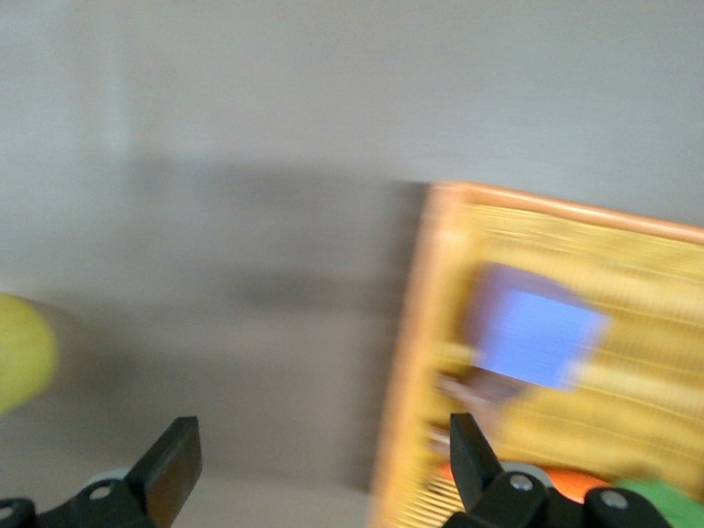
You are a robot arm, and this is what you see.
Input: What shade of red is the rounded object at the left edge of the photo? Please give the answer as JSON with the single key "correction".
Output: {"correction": "The rounded object at the left edge is yellow, not red."}
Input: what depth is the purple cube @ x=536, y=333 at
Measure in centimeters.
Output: 27.9 cm.
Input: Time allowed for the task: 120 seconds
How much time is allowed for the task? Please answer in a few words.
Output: 120 seconds
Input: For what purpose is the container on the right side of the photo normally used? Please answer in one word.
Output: Storage
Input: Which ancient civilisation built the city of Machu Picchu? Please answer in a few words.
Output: The Inca civilisation
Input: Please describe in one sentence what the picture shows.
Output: The blurred picture shows a woven basket holding a blue and purple cube and other colourful items on a grey surface, with a rounded yellow object at the left edge and black gripper fingers at the bottom.
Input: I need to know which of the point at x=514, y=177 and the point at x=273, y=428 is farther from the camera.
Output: The point at x=273, y=428.
